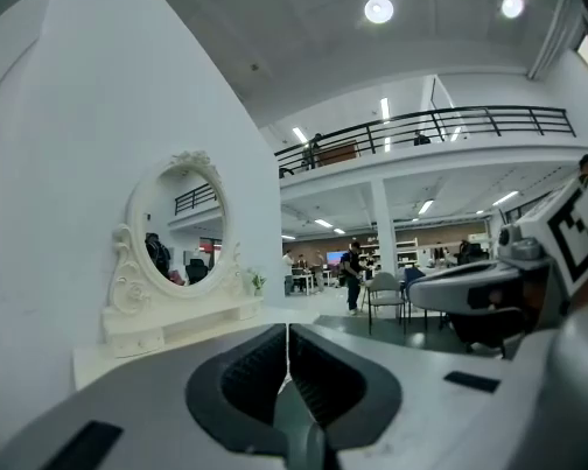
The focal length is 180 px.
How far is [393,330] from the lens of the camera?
208.3cm

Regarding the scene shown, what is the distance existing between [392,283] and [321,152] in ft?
9.677

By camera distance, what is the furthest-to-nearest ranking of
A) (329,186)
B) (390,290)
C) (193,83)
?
(329,186) → (390,290) → (193,83)

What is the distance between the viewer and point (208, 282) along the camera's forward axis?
782 mm

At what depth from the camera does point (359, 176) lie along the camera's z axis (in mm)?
3084

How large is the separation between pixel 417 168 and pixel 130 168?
3636 millimetres

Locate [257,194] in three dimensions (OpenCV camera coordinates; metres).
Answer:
(-0.278, -0.312, 1.288)

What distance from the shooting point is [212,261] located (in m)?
0.873

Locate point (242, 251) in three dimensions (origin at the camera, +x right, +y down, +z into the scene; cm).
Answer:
(-31.6, 10.0, 103.4)

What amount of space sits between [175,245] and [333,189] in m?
3.171

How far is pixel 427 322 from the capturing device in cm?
202.5

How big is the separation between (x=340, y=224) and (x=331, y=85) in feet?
13.238

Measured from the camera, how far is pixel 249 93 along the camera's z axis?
4124 millimetres

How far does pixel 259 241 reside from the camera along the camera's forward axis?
4.035 feet

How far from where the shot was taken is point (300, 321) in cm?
80.1

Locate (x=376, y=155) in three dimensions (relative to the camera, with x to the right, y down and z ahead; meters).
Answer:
(1.508, -1.441, 2.886)

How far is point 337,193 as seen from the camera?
143.47 inches

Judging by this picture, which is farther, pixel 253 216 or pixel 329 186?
pixel 329 186

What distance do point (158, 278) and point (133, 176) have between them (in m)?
0.421

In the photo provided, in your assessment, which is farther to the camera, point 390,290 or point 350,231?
point 350,231

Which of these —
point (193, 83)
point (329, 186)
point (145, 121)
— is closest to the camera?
point (145, 121)

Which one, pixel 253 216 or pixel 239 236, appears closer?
pixel 239 236

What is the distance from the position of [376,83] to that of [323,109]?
1.643 metres
